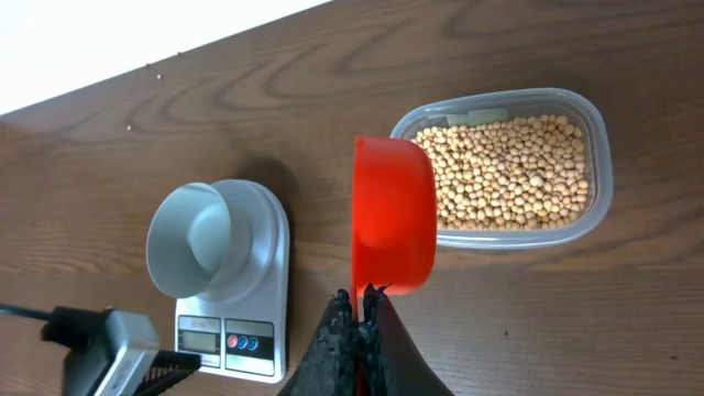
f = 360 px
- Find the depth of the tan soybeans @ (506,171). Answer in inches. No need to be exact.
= 11
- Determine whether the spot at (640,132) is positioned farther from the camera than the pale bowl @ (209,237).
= Nope.
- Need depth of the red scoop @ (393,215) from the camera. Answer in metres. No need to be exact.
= 0.11
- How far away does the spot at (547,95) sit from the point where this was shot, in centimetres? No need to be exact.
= 27
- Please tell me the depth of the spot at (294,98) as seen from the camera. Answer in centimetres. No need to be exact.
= 46
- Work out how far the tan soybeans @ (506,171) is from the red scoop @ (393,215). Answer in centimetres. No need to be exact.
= 21
